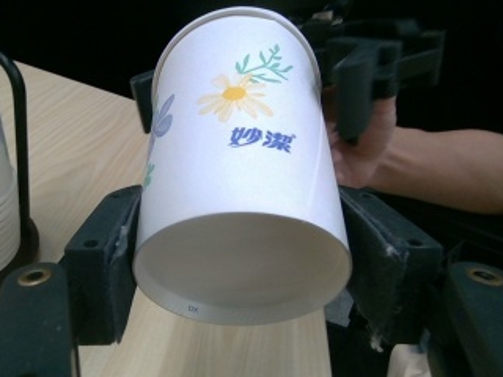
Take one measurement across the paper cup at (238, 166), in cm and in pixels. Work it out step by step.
Physical size ≈ 4.4 cm
Edge pixels: (144, 182), (329, 152)
Size in the image = √((329 − 144)² + (182 − 152)²) = 187 px
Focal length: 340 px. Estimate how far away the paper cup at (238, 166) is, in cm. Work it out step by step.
Distance = focal length × physical size ÷ size in the image = 340 × 4.4 ÷ 187 = 8.0 cm
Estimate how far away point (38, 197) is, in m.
0.287
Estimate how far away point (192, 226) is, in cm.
6.6
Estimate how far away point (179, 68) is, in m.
0.091
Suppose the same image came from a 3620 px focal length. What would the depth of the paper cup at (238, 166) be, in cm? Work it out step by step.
Distance = focal length × physical size ÷ size in the image = 3620 × 4.4 ÷ 187 = 85.2 cm
